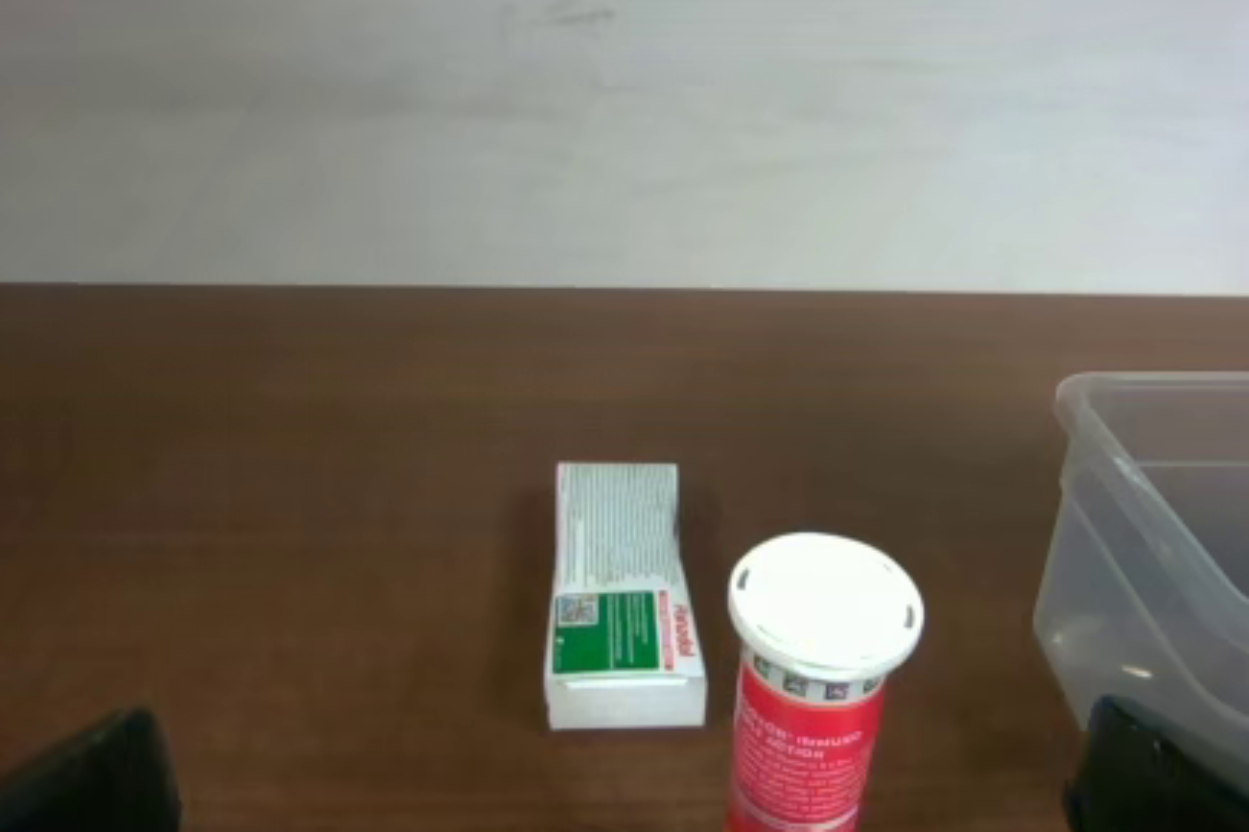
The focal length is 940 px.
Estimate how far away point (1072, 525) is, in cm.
31.2
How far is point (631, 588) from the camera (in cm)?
32.3
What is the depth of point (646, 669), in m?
0.296
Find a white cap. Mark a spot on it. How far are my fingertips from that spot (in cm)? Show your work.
Where the fingertips would meet: at (622, 753), depth ≈ 9.5 cm
White cap: at (824, 603), depth ≈ 16.2 cm
Forward = object depth - fingertip depth = 16.2 - 9.5 = 6.7 cm
Right of the fingertips ≈ 3.4 cm
Down from the fingertips ≈ -0.2 cm
Distance = sqrt(forward^2 + right^2 + down^2) = sqrt(6.7^2 + 3.4^2 + (-0.2)^2) = 7.5 cm
